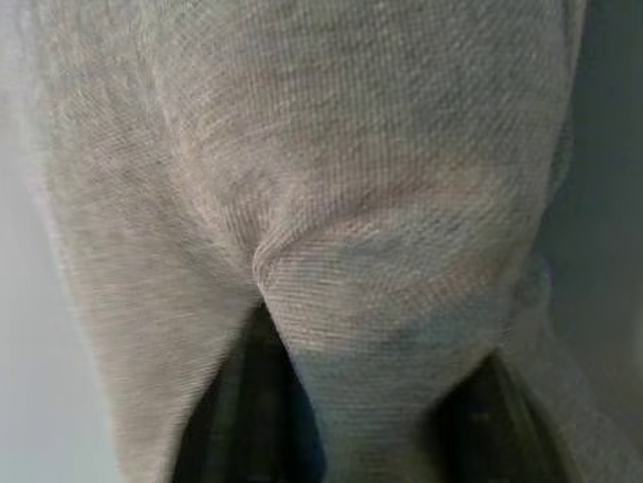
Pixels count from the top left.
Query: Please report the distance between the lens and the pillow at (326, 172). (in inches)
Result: Roughly 2.8 inches.
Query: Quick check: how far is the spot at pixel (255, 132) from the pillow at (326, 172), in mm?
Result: It comes to 12 millimetres.
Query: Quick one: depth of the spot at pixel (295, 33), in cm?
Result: About 7.1 centimetres from the camera.
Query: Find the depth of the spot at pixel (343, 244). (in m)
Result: Close to 0.072 metres.
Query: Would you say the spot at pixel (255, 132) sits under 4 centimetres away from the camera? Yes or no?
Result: no
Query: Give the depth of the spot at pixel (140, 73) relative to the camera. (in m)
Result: Approximately 0.094 metres.
